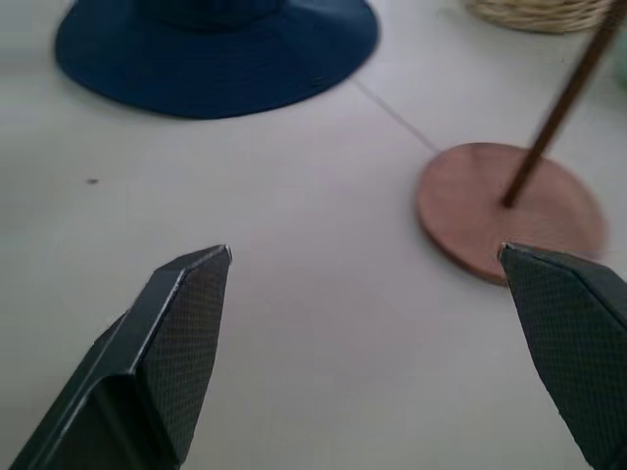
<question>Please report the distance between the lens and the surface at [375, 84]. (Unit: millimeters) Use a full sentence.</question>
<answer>The surface at [375, 84] is at a depth of 388 mm.</answer>
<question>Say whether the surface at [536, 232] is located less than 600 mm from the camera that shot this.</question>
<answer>Yes.</answer>
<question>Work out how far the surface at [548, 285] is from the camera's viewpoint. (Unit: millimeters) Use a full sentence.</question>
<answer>The surface at [548, 285] lies at roughly 81 mm from the camera.</answer>
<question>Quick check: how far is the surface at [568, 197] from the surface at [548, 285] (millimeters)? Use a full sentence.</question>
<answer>The 3D distance between the surface at [568, 197] and the surface at [548, 285] comes to 248 mm.</answer>
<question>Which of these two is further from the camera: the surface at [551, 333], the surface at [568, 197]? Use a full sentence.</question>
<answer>Of the surface at [551, 333] and the surface at [568, 197], the camera is farther from the surface at [568, 197].</answer>
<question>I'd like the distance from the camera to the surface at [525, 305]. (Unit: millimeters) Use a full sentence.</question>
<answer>The distance from the camera to the surface at [525, 305] is 91 mm.</answer>
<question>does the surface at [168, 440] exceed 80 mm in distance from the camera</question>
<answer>No.</answer>
